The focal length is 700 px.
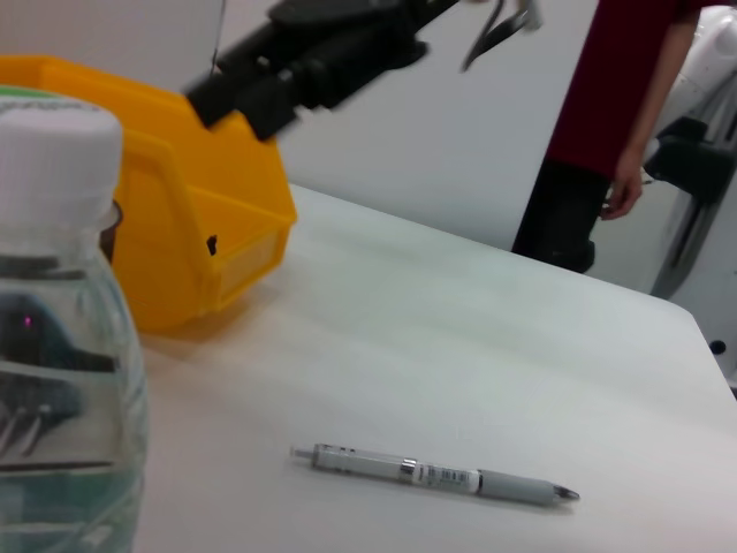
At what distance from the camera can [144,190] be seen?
0.378 metres

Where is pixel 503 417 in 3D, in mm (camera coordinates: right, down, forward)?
(88, 85, 435)

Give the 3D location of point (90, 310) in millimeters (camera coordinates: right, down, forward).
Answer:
(-52, 6, 137)

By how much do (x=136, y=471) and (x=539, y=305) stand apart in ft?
1.757

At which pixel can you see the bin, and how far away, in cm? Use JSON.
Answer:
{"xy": [197, 230], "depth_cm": 37.9}

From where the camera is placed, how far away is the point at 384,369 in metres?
0.455

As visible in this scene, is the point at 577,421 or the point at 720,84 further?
the point at 720,84

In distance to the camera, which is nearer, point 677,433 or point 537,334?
point 677,433

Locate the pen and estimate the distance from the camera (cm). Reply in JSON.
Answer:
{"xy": [432, 472], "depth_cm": 34.7}

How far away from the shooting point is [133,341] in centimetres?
14.8

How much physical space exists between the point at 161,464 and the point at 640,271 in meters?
2.007

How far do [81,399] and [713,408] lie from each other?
504mm

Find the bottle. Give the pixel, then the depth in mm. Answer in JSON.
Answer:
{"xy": [58, 347], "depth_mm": 134}

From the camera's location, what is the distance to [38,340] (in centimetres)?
13.1

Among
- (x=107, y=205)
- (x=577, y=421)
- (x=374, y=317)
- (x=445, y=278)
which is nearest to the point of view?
(x=107, y=205)

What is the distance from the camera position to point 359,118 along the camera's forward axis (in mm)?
811

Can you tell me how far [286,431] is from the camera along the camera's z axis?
1.197 ft

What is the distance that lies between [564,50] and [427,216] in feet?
0.758

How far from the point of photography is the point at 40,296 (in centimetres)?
13.0

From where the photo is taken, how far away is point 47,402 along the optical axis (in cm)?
13.4
